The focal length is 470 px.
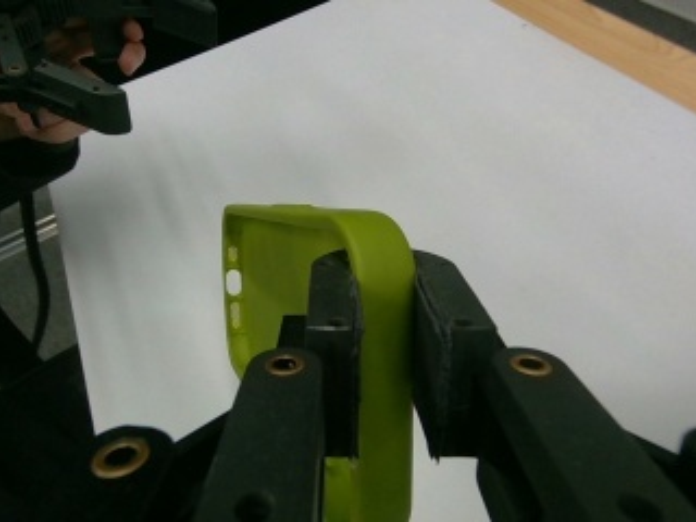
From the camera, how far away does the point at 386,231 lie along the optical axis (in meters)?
0.096

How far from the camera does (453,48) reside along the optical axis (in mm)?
480

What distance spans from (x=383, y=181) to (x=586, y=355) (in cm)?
19.4

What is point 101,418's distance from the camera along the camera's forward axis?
0.295 m

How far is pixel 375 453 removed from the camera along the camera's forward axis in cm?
9.2

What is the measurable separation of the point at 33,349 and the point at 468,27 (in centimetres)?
63.4

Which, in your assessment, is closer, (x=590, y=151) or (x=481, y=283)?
(x=481, y=283)

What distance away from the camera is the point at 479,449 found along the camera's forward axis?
0.076 m

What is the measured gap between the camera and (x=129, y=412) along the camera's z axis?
0.296 meters

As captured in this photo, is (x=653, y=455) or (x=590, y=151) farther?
(x=590, y=151)

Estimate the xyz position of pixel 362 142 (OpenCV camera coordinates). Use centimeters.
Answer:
(1.2, -10.4, 41.6)

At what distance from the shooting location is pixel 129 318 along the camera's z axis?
0.339 m

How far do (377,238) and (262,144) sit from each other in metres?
0.363

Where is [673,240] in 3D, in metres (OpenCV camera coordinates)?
(0.216, -0.014, 0.316)

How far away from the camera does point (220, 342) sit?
318 millimetres

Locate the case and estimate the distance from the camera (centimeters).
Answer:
(383,318), 9.1 centimeters

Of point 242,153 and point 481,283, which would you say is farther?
point 242,153

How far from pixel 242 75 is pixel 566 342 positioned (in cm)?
41.3
